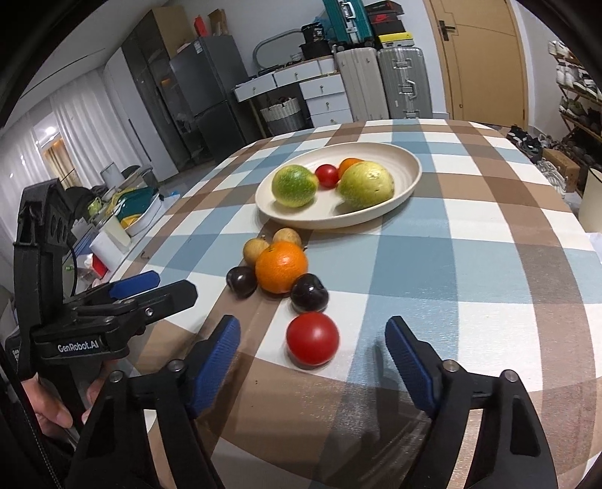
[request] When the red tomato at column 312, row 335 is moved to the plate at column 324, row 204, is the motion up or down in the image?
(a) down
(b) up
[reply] (b)
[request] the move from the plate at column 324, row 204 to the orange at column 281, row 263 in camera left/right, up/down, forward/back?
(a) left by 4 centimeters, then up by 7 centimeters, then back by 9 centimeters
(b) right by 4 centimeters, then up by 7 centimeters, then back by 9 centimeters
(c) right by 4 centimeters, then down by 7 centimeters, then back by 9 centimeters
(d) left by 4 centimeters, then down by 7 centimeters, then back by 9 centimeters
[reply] (d)
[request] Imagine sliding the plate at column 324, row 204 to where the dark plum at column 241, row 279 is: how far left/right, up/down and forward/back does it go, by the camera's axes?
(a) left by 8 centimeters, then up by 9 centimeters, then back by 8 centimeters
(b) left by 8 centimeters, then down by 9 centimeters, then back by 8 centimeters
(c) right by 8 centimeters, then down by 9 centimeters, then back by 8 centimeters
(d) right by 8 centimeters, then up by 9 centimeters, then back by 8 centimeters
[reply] (b)
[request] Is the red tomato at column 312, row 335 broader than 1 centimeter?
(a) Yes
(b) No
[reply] (a)
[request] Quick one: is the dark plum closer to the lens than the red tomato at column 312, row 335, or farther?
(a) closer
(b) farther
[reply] (b)
